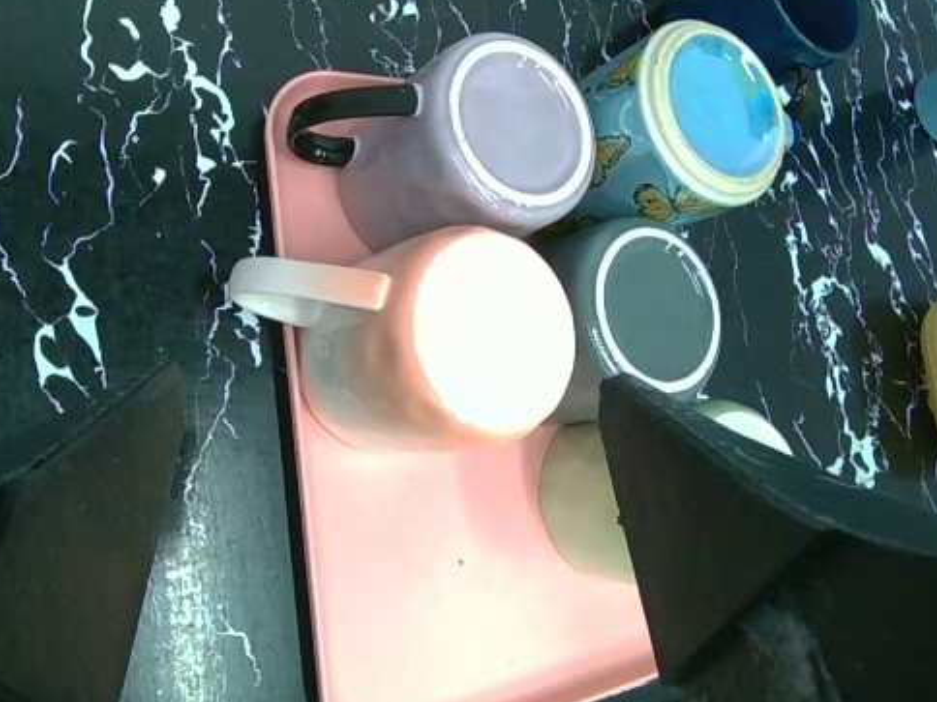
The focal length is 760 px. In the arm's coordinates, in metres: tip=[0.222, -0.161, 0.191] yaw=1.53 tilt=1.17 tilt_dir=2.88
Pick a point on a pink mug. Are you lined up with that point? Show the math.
Pink mug: pixel (452, 333)
Spot straight below the gripper: (195, 434)
Offset right in the picture ~ 0.066 m
Offset up in the picture ~ 0.032 m
Picture right, in the arm's axes = (cos(yaw), sin(yaw)) = (cos(1.53), sin(1.53)) = (0.041, 0.999)
Picture up, in the arm's axes = (-sin(yaw), cos(yaw)) = (-0.999, 0.041)
Move = offset right * picture right + offset up * picture up = 0.066 * (0.041, 0.999) + 0.032 * (-0.999, 0.041) = (-0.029, 0.067) m
Target = tip + move = (0.222, -0.161) + (-0.029, 0.067) = (0.193, -0.094) m
Length of the move = sqrt((-0.029)**2 + 0.067**2) = 0.073 m
Lined up (within 0.02 m)? 0.073 >= 0.02, so no
